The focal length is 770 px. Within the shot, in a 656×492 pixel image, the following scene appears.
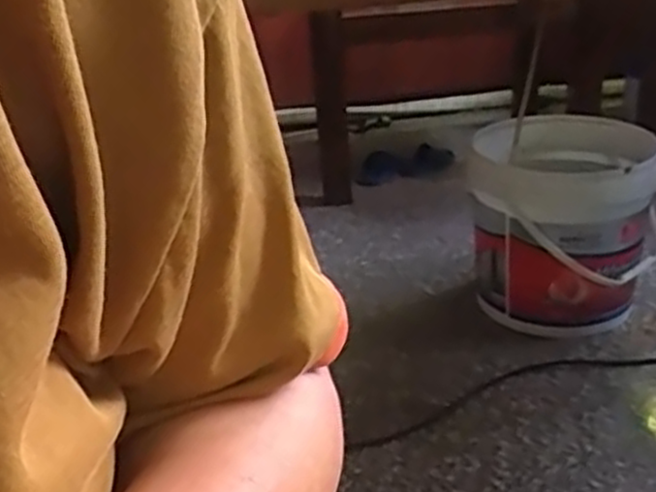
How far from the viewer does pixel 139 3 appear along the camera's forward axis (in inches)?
6.87

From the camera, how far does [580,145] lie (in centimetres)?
139.2

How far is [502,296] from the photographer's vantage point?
1296 mm

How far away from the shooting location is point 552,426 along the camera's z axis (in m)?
1.112

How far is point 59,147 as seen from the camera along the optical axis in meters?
0.162

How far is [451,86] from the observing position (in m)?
2.487

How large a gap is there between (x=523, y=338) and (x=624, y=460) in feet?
1.013

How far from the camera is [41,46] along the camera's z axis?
0.500ft

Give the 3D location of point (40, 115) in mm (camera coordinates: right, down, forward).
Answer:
(-61, -27, 161)

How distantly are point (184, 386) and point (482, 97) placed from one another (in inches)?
90.58

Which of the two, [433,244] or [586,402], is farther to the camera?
[433,244]

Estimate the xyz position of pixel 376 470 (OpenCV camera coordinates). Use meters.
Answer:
(0.067, 0.312, 1.066)

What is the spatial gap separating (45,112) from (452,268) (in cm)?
143.4

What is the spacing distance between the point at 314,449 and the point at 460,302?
1.215 m

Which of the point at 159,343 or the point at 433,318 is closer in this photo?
the point at 159,343

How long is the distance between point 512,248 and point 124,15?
3.801 ft

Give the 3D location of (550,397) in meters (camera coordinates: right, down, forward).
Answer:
(0.334, 0.228, 1.153)

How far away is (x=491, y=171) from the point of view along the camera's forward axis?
127.6cm

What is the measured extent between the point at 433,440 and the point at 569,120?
0.668 metres

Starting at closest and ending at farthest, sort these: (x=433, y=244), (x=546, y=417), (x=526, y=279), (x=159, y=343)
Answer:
(x=159, y=343), (x=546, y=417), (x=526, y=279), (x=433, y=244)

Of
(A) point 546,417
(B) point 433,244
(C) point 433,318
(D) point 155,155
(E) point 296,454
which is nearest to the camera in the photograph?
(D) point 155,155

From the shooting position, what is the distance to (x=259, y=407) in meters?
0.246
